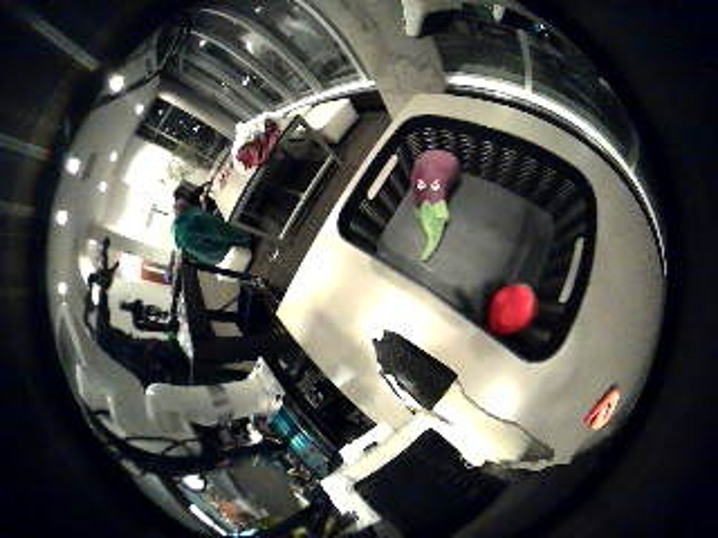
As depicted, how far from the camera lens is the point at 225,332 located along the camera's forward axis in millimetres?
1833

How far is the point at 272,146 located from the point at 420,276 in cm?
126.6

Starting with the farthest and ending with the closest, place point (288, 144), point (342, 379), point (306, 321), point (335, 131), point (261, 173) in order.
1. point (288, 144)
2. point (335, 131)
3. point (261, 173)
4. point (306, 321)
5. point (342, 379)

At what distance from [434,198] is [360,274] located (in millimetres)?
223

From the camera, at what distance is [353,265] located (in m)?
0.399

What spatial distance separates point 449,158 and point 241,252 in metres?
2.005

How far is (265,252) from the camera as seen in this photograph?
172.9 centimetres

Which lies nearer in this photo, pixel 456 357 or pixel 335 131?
pixel 456 357

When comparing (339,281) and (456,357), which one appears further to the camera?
(339,281)

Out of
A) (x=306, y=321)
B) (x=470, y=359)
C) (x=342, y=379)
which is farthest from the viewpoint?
(x=306, y=321)

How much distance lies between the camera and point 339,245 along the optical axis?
431mm

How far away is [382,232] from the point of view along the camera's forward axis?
0.371 metres

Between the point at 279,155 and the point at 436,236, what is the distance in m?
2.950

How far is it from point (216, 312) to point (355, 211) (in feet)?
4.630

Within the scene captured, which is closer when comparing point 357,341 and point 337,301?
point 357,341

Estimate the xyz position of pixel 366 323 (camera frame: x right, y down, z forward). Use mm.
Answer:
(21, 126, 351)

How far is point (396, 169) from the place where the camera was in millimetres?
309

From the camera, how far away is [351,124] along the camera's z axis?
59.62 inches

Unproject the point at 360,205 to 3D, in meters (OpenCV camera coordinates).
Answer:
(0.006, -0.107, 0.290)

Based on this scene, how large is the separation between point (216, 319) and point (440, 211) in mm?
1542

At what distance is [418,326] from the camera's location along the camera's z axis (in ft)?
0.988

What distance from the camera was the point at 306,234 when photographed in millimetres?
1486

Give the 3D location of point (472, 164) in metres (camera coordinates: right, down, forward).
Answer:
(0.241, -0.211, 0.274)
